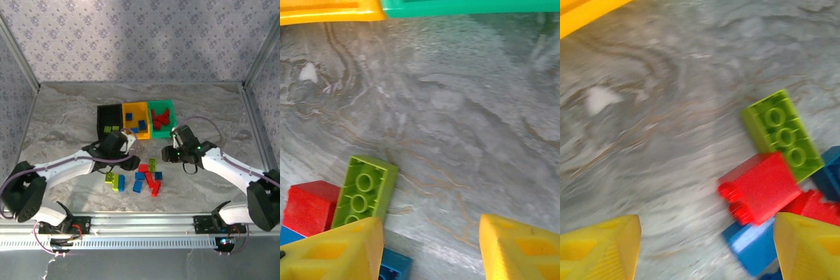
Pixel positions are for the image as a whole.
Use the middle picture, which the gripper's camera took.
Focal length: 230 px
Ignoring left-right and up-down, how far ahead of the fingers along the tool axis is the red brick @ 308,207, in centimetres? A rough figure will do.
6 centimetres.
